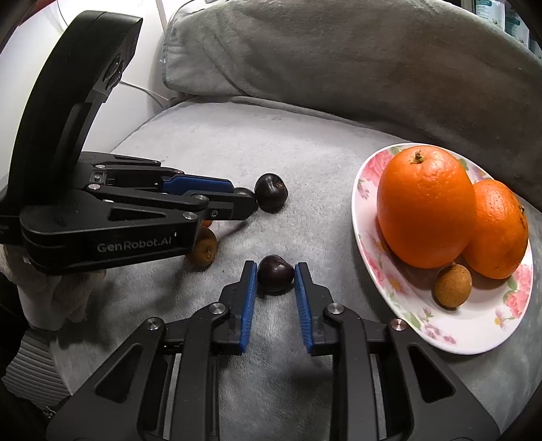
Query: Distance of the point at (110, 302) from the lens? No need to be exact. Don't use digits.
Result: one hundred twenty-seven millimetres
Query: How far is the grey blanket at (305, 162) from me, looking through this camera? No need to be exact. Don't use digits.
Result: one hundred ninety-nine millimetres
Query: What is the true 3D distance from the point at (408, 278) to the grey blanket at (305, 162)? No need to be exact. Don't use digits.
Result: one hundred forty millimetres
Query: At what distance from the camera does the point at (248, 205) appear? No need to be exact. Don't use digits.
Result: one hundred fifty-one millimetres
